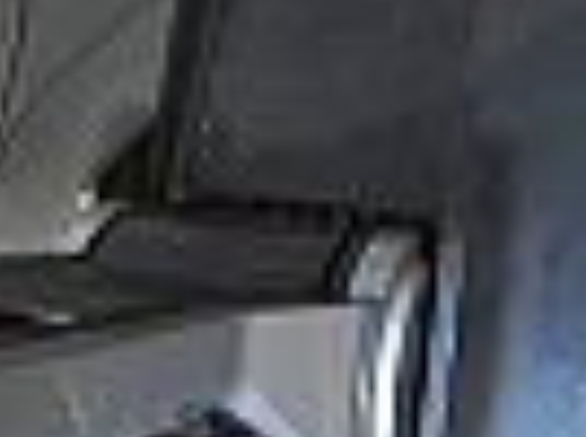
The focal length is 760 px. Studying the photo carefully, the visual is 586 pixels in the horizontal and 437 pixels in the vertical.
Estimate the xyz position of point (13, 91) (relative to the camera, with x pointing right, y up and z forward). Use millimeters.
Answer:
(-183, 83, 519)

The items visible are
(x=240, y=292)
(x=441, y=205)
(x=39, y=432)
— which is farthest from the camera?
(x=441, y=205)

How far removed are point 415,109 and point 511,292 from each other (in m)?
0.12

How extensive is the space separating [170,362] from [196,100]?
305 millimetres

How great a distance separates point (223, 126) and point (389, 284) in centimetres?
19.8

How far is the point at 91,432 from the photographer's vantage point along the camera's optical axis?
18.4cm

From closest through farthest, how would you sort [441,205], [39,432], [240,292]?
[39,432] < [240,292] < [441,205]

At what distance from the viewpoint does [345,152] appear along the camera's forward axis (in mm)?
455

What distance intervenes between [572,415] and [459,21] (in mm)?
231

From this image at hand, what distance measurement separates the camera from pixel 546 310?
0.38 meters

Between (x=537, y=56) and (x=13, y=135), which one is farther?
(x=13, y=135)

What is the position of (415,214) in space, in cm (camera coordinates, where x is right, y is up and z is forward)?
(7.0, 0.2, 43.2)

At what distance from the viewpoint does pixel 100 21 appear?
50.1 centimetres

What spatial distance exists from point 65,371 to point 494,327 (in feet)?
0.86

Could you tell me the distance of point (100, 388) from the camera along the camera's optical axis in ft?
0.61

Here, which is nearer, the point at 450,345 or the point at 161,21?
the point at 450,345

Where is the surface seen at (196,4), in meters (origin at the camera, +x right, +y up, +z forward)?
(-0.060, 0.135, 0.494)

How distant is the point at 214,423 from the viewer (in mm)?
271

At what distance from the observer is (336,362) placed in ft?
0.97

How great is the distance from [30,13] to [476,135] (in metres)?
0.31

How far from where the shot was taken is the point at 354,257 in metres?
0.34

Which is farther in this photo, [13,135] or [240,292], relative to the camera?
[13,135]

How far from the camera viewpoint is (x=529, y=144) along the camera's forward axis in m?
0.39
